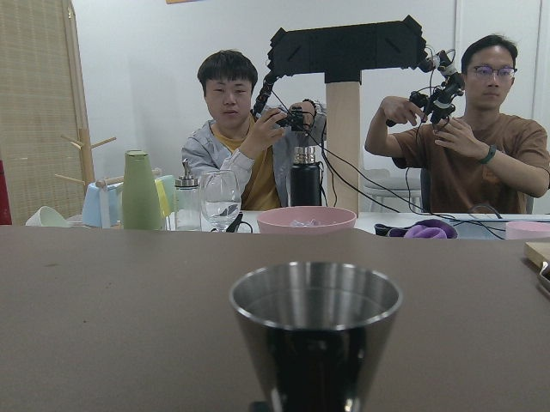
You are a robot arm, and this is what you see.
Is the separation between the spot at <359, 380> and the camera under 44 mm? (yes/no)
no
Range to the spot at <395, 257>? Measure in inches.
19.5 in
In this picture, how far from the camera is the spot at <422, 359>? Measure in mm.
279 mm
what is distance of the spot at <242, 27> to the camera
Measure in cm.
244.2 cm
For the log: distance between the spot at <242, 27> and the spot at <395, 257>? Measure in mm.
2297 mm
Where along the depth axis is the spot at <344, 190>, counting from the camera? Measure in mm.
1173 mm
